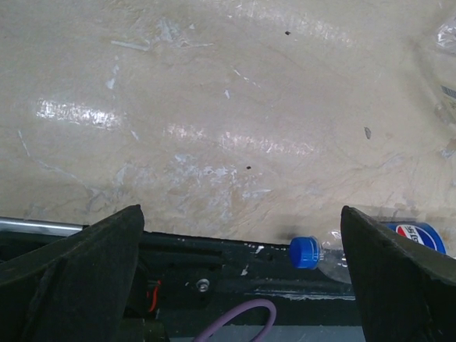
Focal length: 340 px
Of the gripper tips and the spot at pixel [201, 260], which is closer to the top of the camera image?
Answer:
the gripper tips
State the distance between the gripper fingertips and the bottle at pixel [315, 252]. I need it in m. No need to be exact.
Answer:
0.20
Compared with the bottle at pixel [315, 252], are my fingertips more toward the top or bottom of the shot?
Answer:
top
